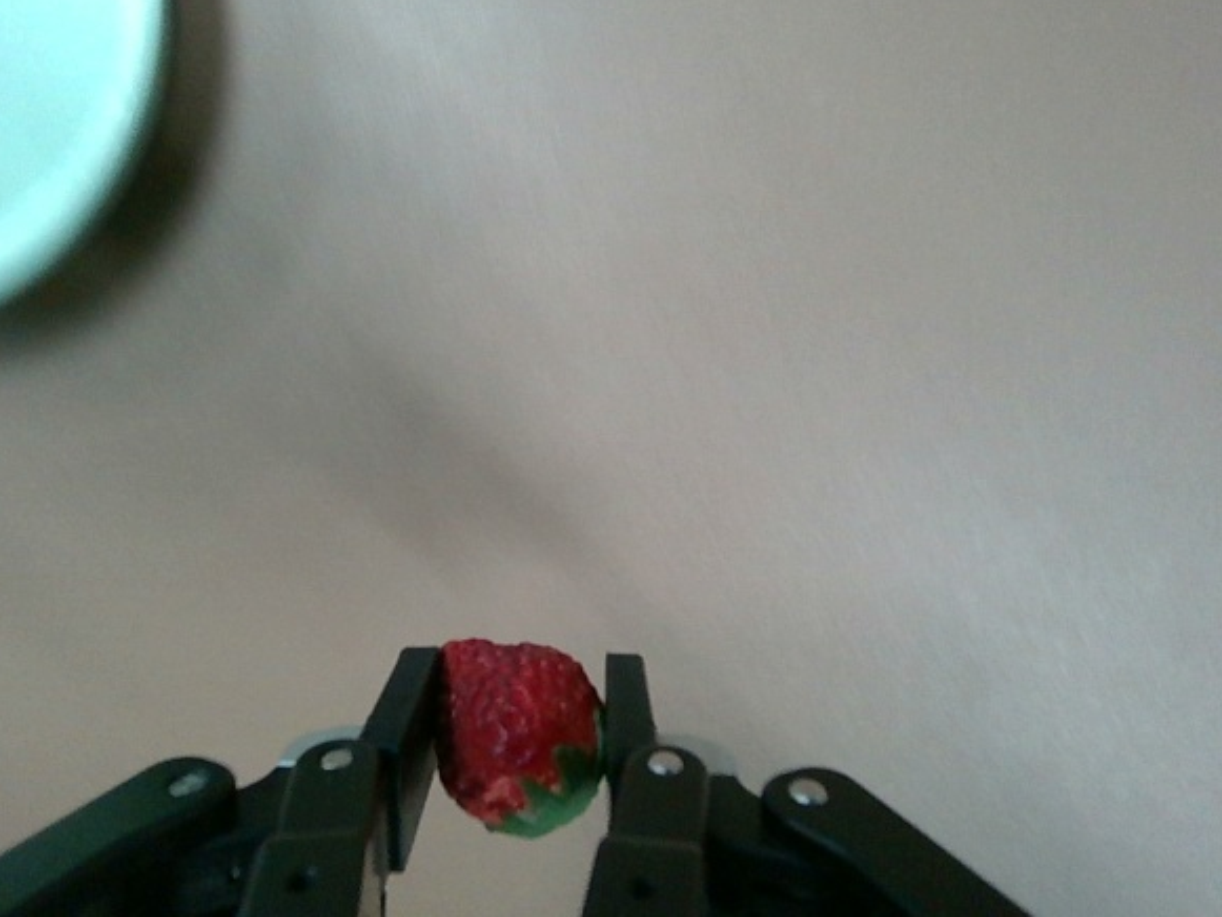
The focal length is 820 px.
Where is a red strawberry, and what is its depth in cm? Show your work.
Position in the image: (516, 735)
Opposite edges: (521, 644), (521, 836)
Apparent size = 836 - 644 = 192 px
Actual size ≈ 3.2 cm
Distance = focal length · actual size / apparent size = 820 · 3.2 / 192 = 13.7 cm
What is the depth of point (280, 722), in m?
0.26
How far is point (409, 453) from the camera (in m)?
0.25
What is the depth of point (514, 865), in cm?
25.3
